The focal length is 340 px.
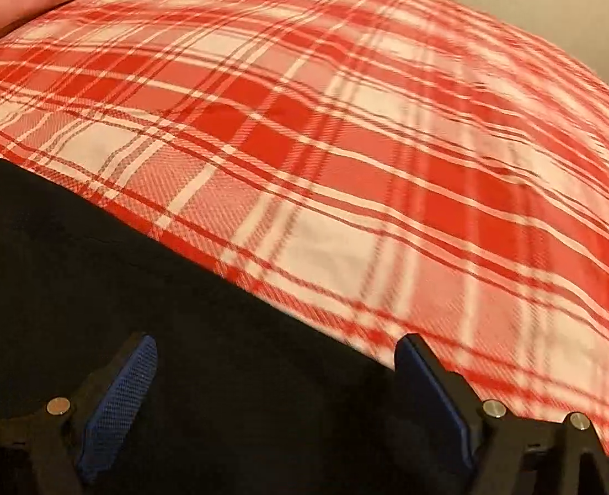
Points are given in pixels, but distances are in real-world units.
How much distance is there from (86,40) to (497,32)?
86.5 centimetres

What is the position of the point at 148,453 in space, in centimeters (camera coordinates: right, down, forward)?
(-5.7, 7.8, 10.1)

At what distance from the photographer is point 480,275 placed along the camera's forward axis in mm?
180

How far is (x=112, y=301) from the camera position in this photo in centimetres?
13.1

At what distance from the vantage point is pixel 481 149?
0.256 m

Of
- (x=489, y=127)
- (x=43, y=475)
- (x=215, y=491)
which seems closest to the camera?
(x=43, y=475)

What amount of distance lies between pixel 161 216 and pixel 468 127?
26.8cm

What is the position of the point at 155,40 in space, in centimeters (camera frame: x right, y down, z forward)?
(-15.7, -22.8, 29.4)

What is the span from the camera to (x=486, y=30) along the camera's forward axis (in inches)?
23.57

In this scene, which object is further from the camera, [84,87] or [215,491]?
[84,87]

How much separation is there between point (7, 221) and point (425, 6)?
0.817 metres

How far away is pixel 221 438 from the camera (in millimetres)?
110

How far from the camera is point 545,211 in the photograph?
8.51 inches

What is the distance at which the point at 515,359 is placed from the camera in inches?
5.91

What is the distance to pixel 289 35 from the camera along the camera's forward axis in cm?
33.0

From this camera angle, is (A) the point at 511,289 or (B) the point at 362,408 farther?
(A) the point at 511,289

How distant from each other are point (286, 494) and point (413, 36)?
1.748 ft

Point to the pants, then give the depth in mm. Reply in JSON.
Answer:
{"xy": [77, 278], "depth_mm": 132}
